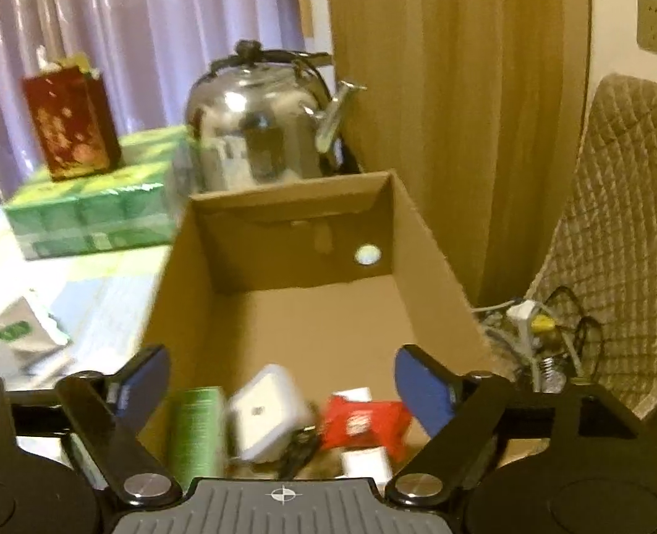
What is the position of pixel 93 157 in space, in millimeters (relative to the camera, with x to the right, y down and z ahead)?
(-333, -154, 587)

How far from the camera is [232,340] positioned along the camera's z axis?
0.461 m

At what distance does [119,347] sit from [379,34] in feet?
1.953

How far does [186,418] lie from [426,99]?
644 millimetres

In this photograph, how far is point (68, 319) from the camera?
494 millimetres

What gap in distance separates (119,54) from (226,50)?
0.373 m

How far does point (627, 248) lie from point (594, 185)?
5.31 inches

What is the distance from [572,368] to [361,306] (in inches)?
18.83

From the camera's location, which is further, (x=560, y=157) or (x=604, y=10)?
(x=560, y=157)

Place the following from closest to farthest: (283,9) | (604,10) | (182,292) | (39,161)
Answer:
1. (182,292)
2. (604,10)
3. (283,9)
4. (39,161)

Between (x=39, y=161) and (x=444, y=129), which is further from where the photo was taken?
(x=39, y=161)

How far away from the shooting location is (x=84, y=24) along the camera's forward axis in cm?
126.6

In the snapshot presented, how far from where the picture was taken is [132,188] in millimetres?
563

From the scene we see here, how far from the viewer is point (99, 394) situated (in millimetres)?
92

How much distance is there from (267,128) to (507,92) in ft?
1.477

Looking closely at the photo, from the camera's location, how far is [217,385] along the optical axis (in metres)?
0.411

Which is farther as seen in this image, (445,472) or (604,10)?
(604,10)

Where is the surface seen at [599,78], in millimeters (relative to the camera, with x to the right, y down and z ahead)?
(519, -340, 710)

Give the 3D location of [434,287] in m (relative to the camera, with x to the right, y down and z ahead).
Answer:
(0.084, 0.017, 0.362)

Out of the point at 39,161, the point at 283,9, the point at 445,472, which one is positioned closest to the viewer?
the point at 445,472

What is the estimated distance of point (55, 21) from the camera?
119.9 cm

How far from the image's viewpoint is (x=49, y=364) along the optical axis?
17.01 inches

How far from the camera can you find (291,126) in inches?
23.99
